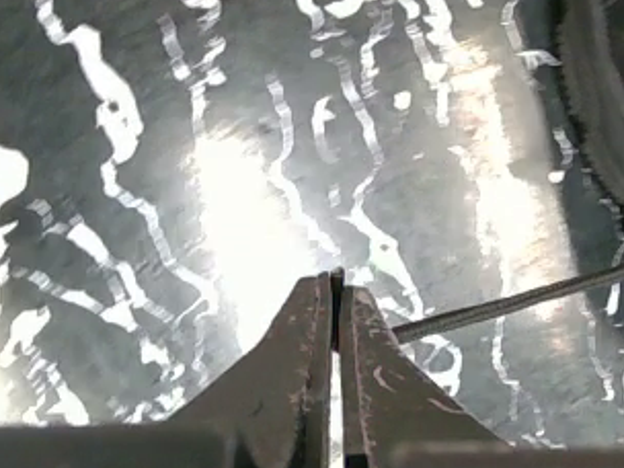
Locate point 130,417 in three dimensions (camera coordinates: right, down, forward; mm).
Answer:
(-72, 73, 325)

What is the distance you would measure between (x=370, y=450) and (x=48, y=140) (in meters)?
0.257

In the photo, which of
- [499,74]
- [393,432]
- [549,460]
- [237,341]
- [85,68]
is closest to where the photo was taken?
[549,460]

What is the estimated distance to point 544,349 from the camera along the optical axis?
1.284 feet

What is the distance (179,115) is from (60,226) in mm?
62

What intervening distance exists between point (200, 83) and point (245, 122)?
0.024 m

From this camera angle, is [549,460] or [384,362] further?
[384,362]

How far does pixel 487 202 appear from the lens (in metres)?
0.372

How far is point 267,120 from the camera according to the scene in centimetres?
33.2

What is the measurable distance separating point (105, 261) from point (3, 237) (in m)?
0.038

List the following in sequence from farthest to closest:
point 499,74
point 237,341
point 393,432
point 499,74 → point 237,341 → point 393,432

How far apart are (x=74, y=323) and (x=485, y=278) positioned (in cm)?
18.4

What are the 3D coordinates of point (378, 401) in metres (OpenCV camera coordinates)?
(0.007, 0.019, 0.090)

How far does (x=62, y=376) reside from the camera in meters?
0.315

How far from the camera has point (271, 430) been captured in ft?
0.266

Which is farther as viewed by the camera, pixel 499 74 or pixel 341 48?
pixel 499 74

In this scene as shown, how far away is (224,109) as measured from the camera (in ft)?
1.068

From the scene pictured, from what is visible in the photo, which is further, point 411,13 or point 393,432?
point 411,13

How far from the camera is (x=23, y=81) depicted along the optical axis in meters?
0.299

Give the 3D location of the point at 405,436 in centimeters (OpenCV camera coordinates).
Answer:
(0.9, 2.0, 8.0)

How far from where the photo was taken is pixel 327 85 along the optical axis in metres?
0.339

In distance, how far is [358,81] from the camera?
1.128 ft

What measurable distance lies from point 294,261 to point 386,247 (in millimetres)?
43
